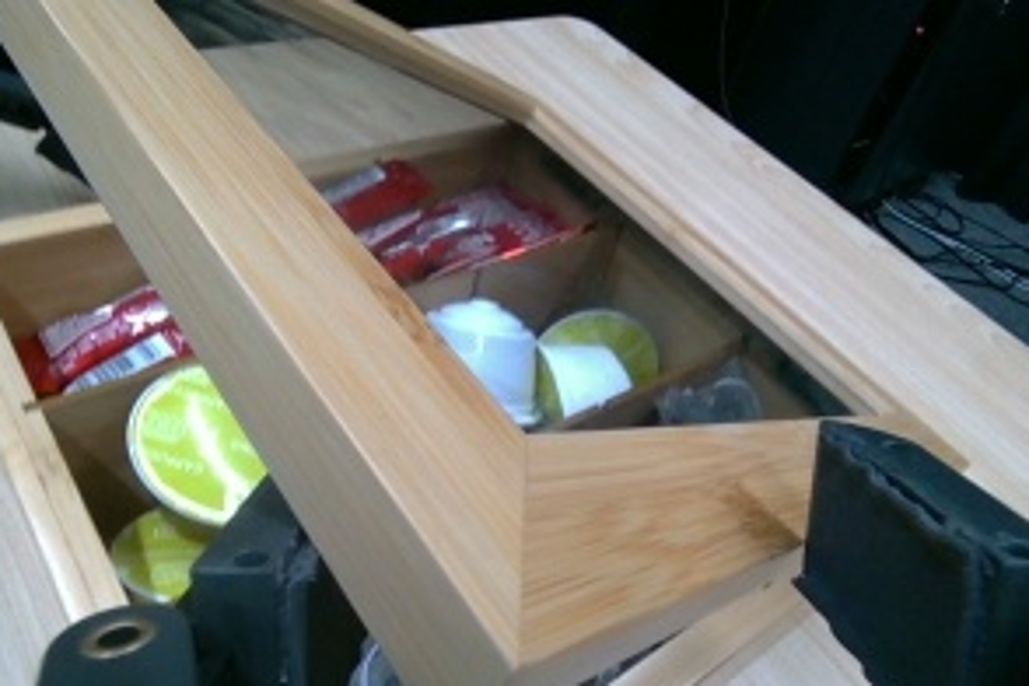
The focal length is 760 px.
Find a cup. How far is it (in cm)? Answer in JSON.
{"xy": [582, 376], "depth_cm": 25.4}
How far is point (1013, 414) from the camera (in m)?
0.393
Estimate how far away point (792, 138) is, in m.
1.580
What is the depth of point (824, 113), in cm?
151.8
